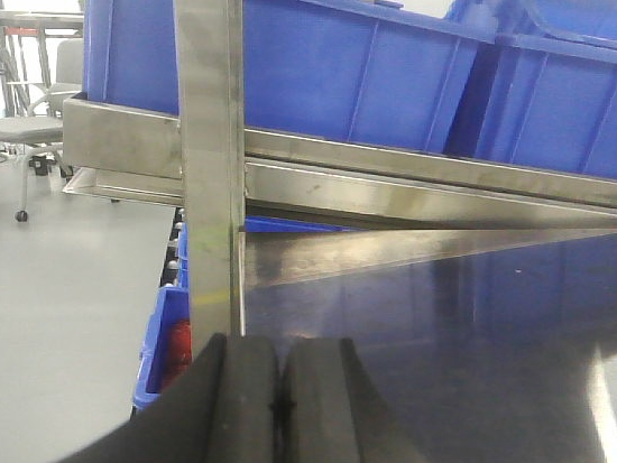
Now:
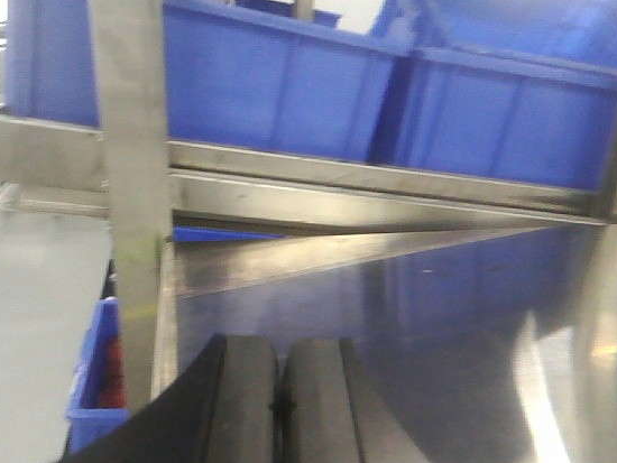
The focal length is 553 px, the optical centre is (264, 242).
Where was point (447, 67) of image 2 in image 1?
[535, 55]
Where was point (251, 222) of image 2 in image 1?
[324, 214]
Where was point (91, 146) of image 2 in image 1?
[167, 132]
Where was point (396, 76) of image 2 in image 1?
[479, 65]
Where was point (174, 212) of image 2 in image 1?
[247, 201]
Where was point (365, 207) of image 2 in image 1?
[443, 202]
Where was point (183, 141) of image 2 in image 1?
[259, 129]
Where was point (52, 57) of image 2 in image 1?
[131, 43]
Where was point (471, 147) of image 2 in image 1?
[559, 140]
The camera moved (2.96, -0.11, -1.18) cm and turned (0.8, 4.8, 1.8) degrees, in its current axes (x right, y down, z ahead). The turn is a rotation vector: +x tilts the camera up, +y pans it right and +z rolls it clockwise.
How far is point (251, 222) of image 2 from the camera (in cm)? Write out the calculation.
Match in image 1: (324, 214)
Lens distortion: small
Corrected for the turn = (324, 214) rotated by (-0.8, -4.8, -1.8) degrees = (277, 221)
Parallax in x = 277 - 251 = 26 px
Pixels from centre = 277 - 264 = 13 px
Depth = (focal length * move right - pixels from centre * move ahead) / parallax = (553 * 2.96 - 13 * (-1.18)) / 26 = (1636.88 - (-15.34)) / 26 = 1652.22 / 26 = 63.5 cm
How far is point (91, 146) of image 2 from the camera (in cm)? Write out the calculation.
Match in image 1: (167, 132)
Lens distortion: small
Corrected for the turn = (167, 132) rotated by (-0.8, -4.8, -1.8) degrees = (115, 142)
Parallax in x = 115 - 91 = 24 px
Pixels from centre = 115 - 264 = -149 px
Depth = (focal length * move right - pixels from centre * move ahead) / parallax = (553 * 2.96 - (-149) * (-1.18)) / 24 = (1636.88 - 175.82) / 24 = 1461.06 / 24 = 60.9 cm
